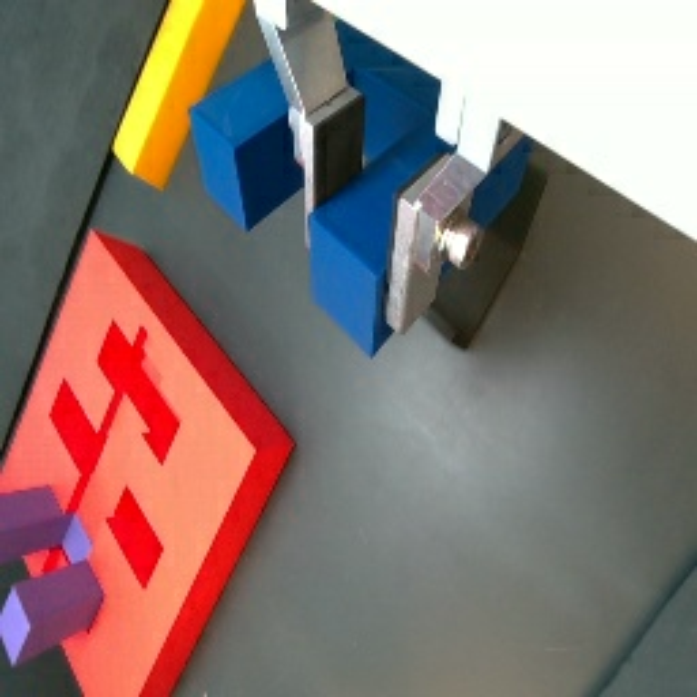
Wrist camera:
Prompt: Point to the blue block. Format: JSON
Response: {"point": [349, 186]}

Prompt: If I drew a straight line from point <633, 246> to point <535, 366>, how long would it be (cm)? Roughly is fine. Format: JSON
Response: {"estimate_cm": 7}

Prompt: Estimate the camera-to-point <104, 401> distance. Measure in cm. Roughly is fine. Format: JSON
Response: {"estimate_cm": 36}

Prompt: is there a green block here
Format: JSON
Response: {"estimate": false}

